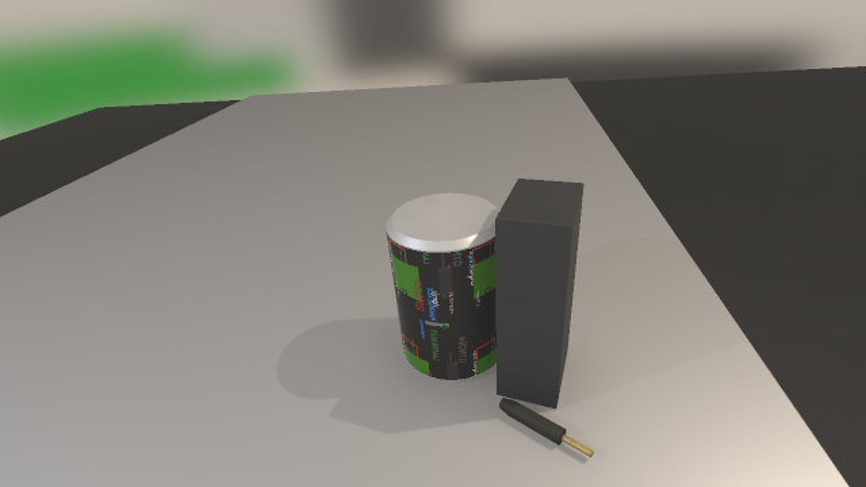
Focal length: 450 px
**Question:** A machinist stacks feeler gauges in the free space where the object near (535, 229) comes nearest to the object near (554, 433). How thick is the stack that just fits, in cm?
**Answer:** 0.6

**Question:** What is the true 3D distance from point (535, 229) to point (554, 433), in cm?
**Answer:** 12.1

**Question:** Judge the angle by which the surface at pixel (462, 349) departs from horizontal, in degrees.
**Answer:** 90

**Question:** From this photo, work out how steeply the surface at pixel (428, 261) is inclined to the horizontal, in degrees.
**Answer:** 90

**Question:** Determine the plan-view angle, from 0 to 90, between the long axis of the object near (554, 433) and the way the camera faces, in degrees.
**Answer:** 47

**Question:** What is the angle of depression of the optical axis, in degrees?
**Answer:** 30

